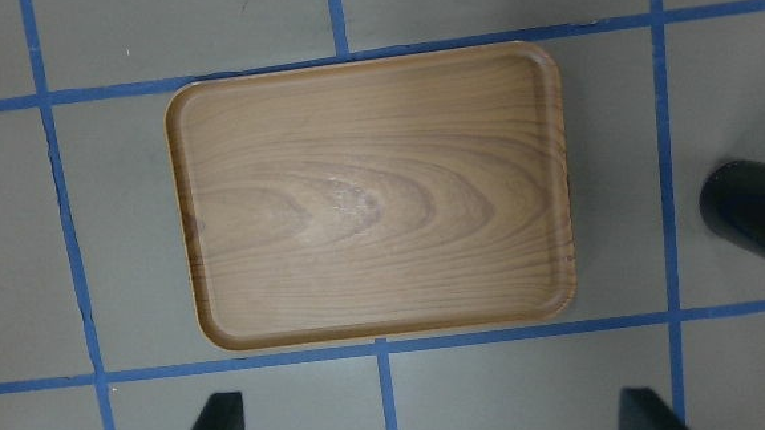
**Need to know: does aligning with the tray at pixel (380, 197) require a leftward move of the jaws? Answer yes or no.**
Yes

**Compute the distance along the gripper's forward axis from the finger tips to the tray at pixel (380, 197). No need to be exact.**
That'd be 0.33 metres.

